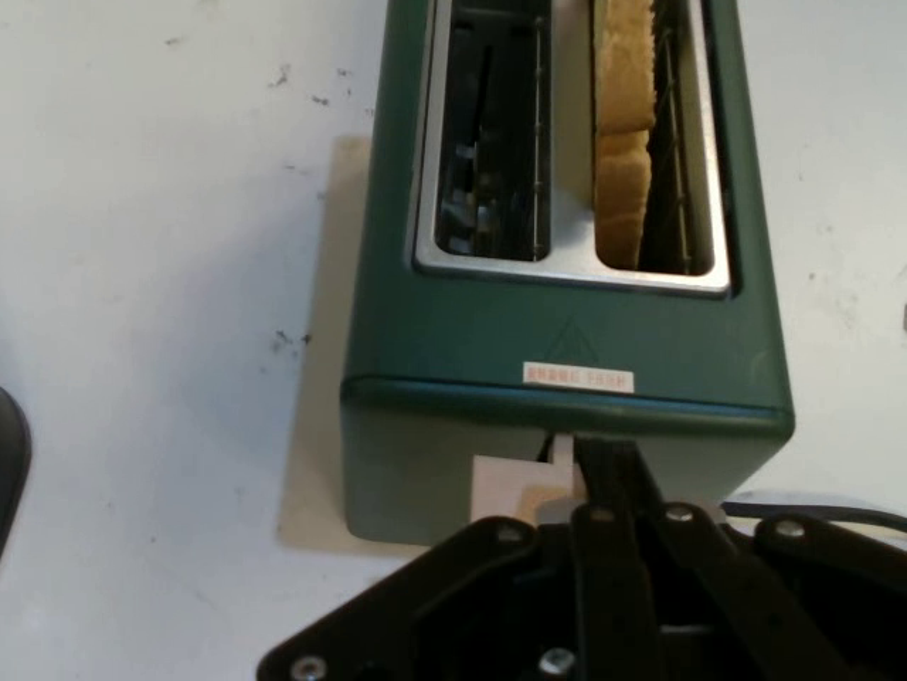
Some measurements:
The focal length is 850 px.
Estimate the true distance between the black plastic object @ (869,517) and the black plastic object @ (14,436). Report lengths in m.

Around 0.377 meters

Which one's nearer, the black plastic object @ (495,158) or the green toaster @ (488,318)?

The green toaster

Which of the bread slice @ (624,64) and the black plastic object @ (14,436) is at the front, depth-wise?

The bread slice

